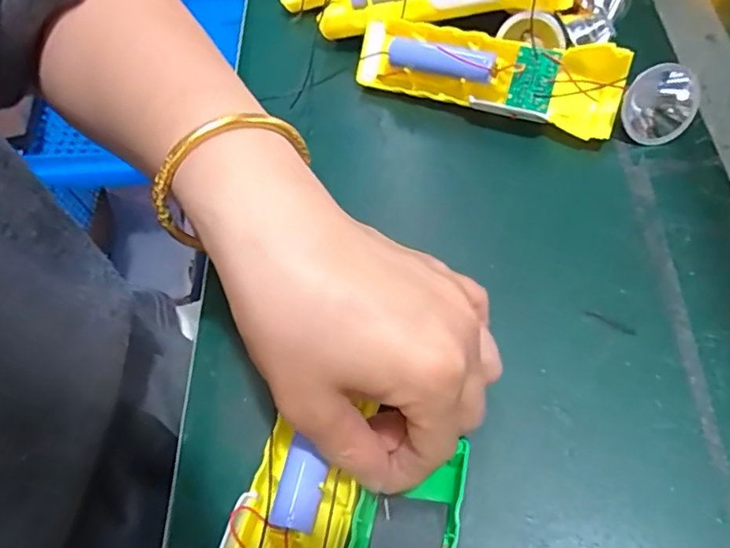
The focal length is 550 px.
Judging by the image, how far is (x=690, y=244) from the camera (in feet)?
0.939

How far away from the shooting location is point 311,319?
0.174 metres

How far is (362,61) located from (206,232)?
0.693 feet

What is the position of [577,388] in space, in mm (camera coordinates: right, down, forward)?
(102, 55, 251)

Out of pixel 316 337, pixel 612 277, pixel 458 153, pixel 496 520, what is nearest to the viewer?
pixel 316 337

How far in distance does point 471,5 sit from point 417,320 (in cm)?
25.5

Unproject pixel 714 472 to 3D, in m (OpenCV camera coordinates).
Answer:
(0.154, 0.088, 0.223)

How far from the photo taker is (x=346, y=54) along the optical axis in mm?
394

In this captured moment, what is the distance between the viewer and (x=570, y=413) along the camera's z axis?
0.805 feet

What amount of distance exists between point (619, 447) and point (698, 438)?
1.43 inches

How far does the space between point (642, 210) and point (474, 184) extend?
100mm

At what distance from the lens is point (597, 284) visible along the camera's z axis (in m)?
0.281

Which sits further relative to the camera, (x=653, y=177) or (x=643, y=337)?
(x=653, y=177)

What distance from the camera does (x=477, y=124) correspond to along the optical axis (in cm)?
35.4

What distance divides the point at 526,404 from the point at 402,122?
20.6cm

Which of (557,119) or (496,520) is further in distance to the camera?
(557,119)

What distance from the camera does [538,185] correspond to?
0.329 meters

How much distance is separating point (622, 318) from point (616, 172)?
3.89 inches

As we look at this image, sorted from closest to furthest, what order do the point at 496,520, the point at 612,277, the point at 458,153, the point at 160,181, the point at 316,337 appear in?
the point at 316,337 → the point at 160,181 → the point at 496,520 → the point at 612,277 → the point at 458,153

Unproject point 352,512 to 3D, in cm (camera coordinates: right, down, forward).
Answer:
(-0.5, 9.7, 21.9)

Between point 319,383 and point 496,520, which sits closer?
point 319,383

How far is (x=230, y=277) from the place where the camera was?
0.598ft

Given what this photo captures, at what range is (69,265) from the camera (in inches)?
10.37
